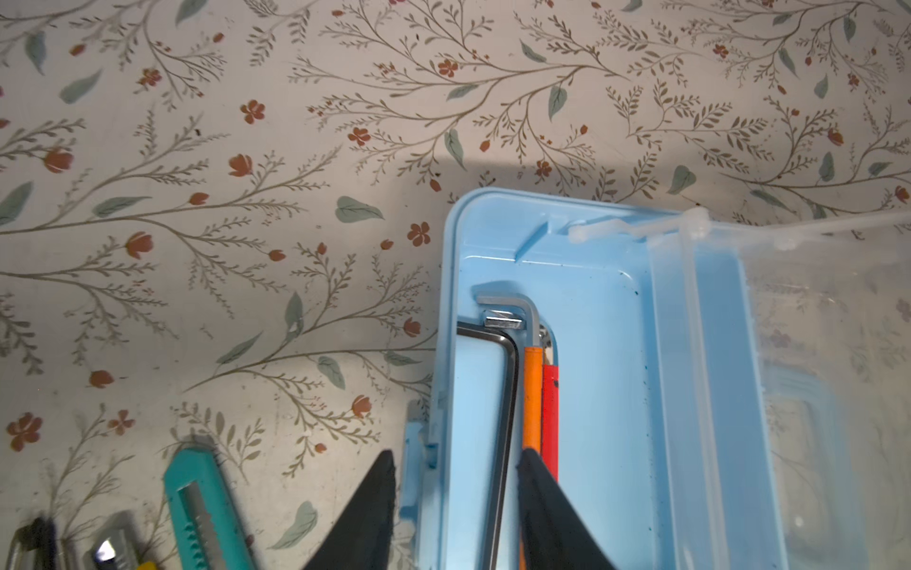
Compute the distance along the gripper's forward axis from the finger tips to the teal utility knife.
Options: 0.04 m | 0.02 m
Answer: 0.04 m
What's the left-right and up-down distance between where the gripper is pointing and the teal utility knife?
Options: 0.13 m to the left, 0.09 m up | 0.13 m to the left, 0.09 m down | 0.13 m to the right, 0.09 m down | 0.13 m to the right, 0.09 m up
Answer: 0.13 m to the left, 0.09 m down
